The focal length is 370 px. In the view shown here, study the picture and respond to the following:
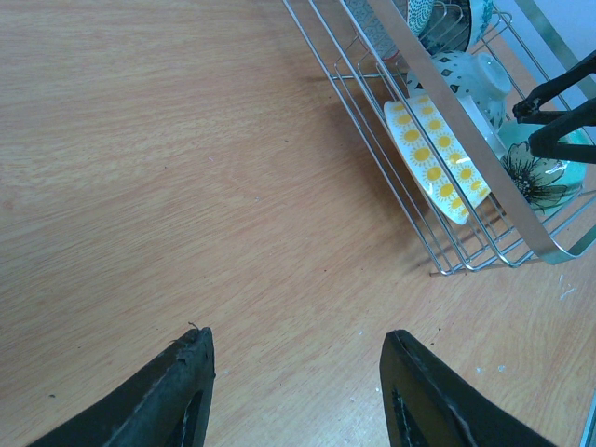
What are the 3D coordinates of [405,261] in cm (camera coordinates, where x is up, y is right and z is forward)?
(-3.4, 9.3, 30.8)

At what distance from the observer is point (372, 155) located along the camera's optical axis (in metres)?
0.344

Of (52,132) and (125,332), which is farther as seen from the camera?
(52,132)

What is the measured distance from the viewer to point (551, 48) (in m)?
0.398

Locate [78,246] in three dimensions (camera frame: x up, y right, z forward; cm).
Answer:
(-1.4, -11.6, 19.4)

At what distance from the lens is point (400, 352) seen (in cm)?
8.2

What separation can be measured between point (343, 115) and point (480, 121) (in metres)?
0.121

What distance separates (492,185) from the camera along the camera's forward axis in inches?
8.91

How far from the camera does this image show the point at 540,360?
338mm

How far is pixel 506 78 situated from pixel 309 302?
0.298 metres

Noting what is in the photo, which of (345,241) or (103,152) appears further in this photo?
(345,241)

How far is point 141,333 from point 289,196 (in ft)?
0.456

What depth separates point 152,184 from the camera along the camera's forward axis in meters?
0.229

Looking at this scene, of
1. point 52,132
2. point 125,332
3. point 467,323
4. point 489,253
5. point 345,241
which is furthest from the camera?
point 489,253

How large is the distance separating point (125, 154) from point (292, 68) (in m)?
0.185

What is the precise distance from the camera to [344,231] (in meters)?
0.289

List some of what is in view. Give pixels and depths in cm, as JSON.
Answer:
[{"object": "table", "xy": [140, 140], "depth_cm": 23.7}, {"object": "teal bowl", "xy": [548, 176], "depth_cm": 35.5}]

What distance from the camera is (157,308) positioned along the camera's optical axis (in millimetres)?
200
